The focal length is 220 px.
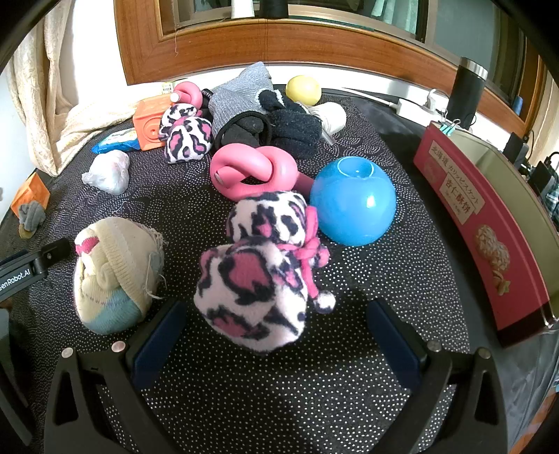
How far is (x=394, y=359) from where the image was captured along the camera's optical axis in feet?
0.225

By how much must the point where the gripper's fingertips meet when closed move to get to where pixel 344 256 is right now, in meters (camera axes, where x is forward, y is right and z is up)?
(0.002, 0.043, 0.025)

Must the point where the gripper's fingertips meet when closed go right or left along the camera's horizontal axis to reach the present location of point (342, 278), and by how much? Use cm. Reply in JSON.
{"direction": "right", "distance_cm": 3.9}

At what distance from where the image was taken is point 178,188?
0.174 metres

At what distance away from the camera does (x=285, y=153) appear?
129mm

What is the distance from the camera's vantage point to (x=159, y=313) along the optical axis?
87mm

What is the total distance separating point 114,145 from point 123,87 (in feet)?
0.974

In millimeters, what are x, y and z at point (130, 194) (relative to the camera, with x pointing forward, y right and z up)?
(173, -142, 43)

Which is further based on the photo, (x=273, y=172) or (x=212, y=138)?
(x=212, y=138)

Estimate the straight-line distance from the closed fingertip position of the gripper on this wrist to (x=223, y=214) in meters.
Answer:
0.071

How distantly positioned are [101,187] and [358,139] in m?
0.281

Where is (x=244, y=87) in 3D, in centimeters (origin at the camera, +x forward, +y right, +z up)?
(21.4, -3.8, 18.5)

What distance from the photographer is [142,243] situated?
0.094 meters

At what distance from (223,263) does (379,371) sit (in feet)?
0.323

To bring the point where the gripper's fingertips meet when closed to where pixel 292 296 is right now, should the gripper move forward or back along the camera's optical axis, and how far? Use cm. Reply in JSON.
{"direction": "back", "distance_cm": 4.3}

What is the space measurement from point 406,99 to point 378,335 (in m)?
0.611

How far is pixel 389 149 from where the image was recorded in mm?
217

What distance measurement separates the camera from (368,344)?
0.324 feet

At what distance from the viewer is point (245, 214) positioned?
105mm

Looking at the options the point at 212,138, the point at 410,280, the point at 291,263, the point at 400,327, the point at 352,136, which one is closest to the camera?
the point at 400,327

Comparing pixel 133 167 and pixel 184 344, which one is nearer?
pixel 184 344

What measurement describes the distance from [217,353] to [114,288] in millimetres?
61

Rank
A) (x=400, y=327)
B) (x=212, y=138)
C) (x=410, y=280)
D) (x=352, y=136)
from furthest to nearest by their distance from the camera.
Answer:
(x=352, y=136)
(x=212, y=138)
(x=410, y=280)
(x=400, y=327)

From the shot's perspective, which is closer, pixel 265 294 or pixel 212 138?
pixel 265 294

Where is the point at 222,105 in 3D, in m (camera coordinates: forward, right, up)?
(0.170, -0.049, 0.125)

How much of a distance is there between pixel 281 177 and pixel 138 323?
0.127m

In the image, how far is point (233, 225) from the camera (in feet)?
0.355
